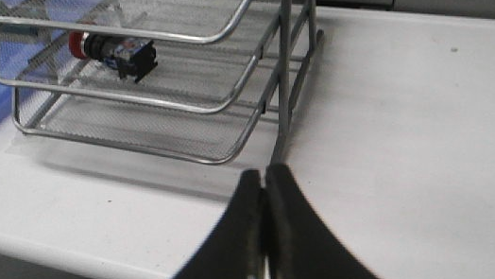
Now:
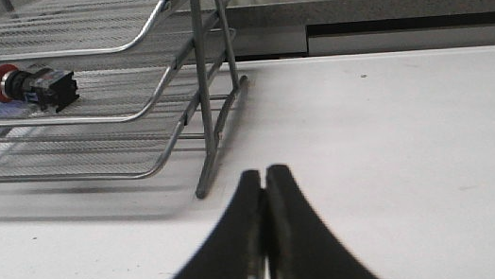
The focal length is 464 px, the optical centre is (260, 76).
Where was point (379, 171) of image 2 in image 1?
[461, 187]
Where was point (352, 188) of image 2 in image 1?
[430, 204]
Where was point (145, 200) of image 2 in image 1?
[215, 175]
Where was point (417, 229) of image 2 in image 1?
out of view
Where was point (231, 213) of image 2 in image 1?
on the gripper
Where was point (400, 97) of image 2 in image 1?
[493, 88]
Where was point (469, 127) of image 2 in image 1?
out of view
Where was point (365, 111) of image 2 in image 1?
[452, 100]
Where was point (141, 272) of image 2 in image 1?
hidden
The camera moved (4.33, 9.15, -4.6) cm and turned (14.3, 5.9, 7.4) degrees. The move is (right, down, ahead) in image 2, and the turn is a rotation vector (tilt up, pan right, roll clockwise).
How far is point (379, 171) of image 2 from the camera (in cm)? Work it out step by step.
Match in image 1: (461, 187)
Lens distortion: small
Corrected for the turn = (461, 187) rotated by (-14.3, -5.9, -7.4) degrees = (442, 286)
Disparity in y = 286 − 171 = 115 px
Pixels from centre = 286 − 76 = 210 px
Depth = (focal length × move down − pixels from centre × move ahead) / disparity = (464 × 9.15 − 210 × (-4.6)) / 115 = (4245.6 − (-966)) / 115 = 5211.6 / 115 = 45.3 cm
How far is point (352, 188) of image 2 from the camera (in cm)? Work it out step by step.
Match in image 1: (430, 204)
Lens distortion: small
Corrected for the turn = (430, 204) rotated by (-14.3, -5.9, -7.4) degrees = (415, 311)
Disparity in y = 311 − 188 = 123 px
Pixels from centre = 311 − 76 = 235 px
Depth = (focal length × move down − pixels from centre × move ahead) / disparity = (464 × 9.15 − 235 × (-4.6)) / 123 = (4245.6 − (-1081)) / 123 = 5326.6 / 123 = 43.3 cm
